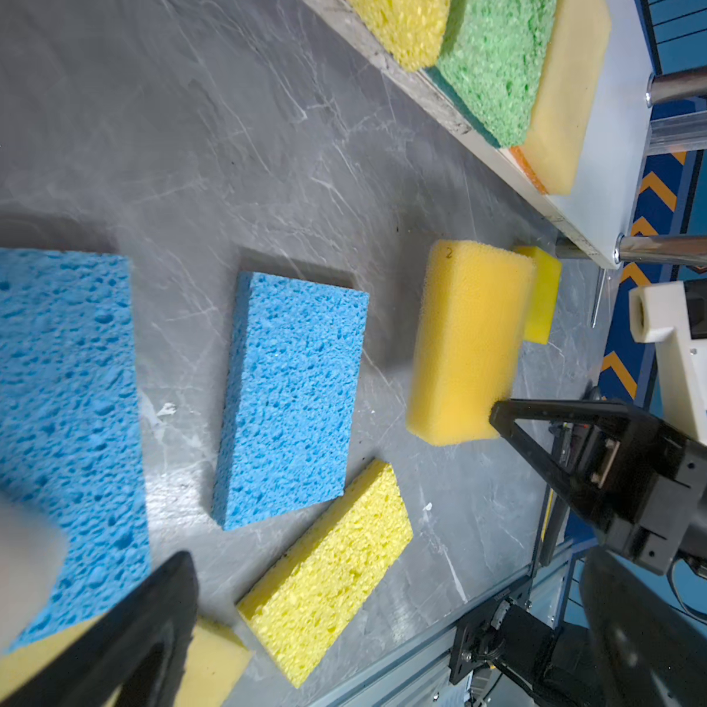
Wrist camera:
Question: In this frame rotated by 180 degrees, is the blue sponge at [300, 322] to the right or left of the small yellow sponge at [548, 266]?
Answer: right

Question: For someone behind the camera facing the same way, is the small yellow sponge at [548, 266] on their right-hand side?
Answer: yes

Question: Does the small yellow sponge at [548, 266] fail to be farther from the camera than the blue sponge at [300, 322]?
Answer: no

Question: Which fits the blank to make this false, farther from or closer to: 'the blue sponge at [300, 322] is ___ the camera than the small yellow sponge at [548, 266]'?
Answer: farther from

